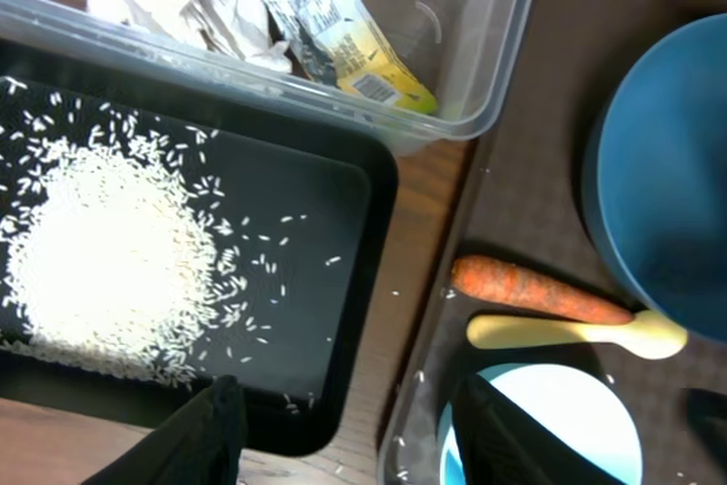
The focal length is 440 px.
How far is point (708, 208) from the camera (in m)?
0.31
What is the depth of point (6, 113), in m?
0.27
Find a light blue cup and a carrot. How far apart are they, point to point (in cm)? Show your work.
Light blue cup: at (574, 404), depth ≈ 25.8 cm
Carrot: at (490, 280), depth ≈ 26.8 cm
Difference across the image ≈ 8.7 cm
Depth difference = 26.8 − 25.8 = 1.0 cm
Straight-line distance = √(difference across the image² + depth difference²) = √(8.7² + 1.0²) = 8.8 cm
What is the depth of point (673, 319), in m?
0.26
